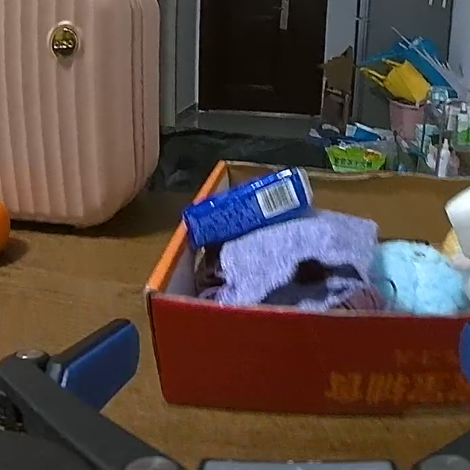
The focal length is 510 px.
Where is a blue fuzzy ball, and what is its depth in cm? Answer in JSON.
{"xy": [415, 279], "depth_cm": 32.8}
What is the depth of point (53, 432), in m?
0.07
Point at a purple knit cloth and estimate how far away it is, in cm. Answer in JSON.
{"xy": [291, 263], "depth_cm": 24.7}
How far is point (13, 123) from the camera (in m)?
0.40
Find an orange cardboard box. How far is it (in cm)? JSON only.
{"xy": [277, 357], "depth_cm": 23.6}
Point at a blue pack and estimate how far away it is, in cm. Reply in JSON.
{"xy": [247, 205], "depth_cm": 29.1}
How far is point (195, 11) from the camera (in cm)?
439.6
